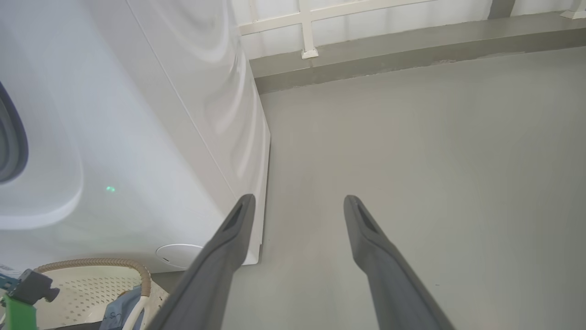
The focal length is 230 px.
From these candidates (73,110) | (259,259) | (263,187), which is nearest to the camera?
(73,110)

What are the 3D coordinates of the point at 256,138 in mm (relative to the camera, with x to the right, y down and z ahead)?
(-75, -58, 516)

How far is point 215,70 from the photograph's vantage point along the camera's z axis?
0.331 metres

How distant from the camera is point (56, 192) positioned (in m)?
0.285

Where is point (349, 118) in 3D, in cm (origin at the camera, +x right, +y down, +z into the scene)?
(19.5, -14.4, 71.7)

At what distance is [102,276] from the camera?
38.3 cm

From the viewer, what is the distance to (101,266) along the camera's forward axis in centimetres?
36.5

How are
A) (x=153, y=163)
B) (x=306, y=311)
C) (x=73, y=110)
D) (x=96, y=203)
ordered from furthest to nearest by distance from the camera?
1. (x=306, y=311)
2. (x=96, y=203)
3. (x=153, y=163)
4. (x=73, y=110)

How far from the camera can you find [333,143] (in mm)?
648

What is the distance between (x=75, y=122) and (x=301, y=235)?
0.392 meters

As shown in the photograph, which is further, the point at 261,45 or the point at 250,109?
the point at 261,45

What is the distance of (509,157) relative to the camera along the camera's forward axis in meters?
0.486

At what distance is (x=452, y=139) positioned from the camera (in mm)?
561

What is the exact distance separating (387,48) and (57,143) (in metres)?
0.999

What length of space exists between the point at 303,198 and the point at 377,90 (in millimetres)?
520

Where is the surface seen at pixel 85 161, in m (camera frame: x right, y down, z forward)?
(-0.210, -0.002, 0.227)

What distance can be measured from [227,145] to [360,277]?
0.316 metres

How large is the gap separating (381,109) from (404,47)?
13.07 inches

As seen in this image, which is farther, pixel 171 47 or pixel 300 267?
pixel 300 267

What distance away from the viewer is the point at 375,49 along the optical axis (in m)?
0.875

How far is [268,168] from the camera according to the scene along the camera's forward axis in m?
0.624

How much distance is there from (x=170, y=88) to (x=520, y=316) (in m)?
0.545

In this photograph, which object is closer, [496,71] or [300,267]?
[300,267]
